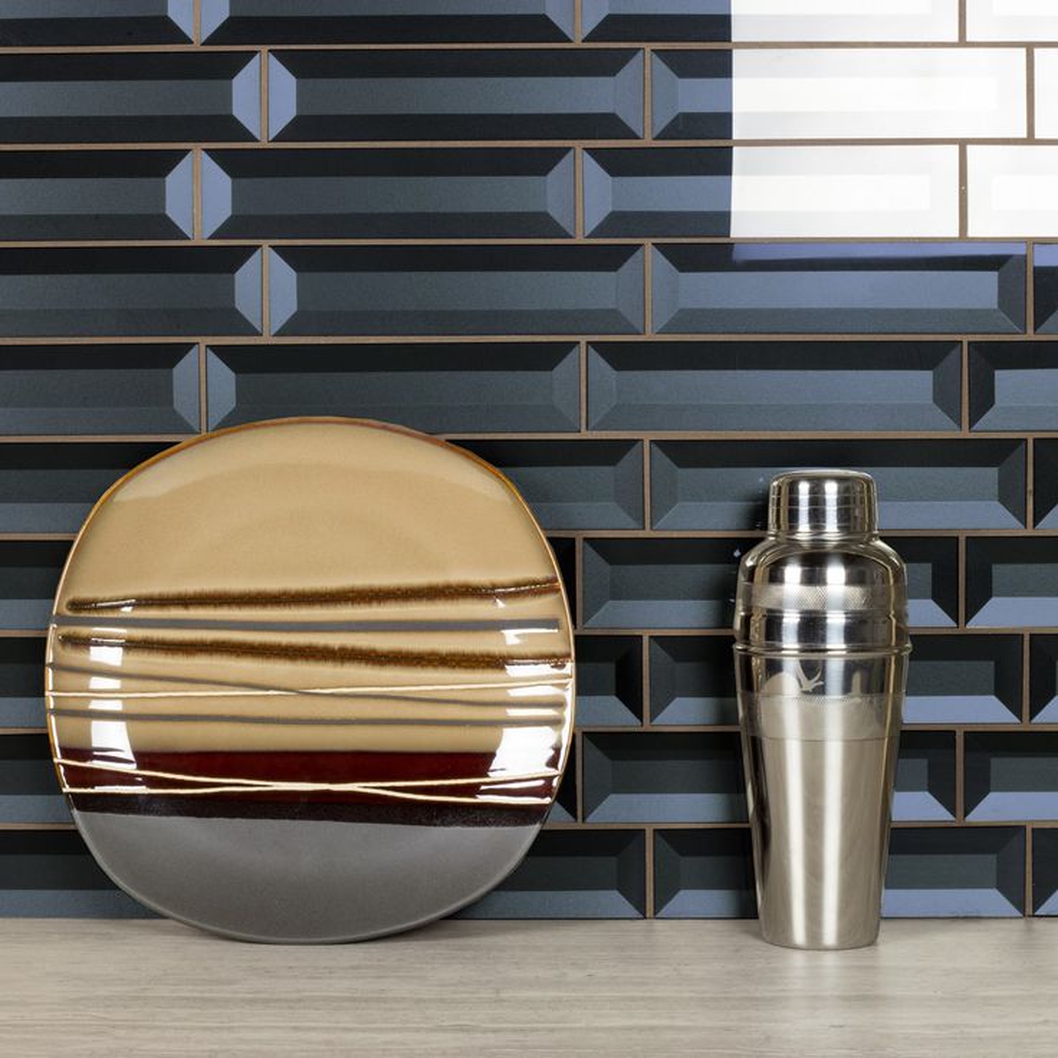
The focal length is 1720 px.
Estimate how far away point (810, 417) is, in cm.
94.3
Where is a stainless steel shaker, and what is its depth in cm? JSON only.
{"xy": [821, 707], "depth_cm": 85.0}
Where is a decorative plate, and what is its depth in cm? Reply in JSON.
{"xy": [309, 682], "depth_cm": 89.2}
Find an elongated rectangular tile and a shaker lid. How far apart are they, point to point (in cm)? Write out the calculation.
Elongated rectangular tile: at (889, 463), depth ≈ 94.3 cm
Shaker lid: at (822, 503), depth ≈ 87.1 cm
Gap in the image plane ≈ 5.4 cm
Depth gap = 94.3 - 87.1 = 7.2 cm
Straight-line distance = √(gap in the image plane² + depth gap²) = √(5.4² + 7.2²) = 9.0 cm
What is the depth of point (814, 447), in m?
0.943
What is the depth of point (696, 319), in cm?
94.5
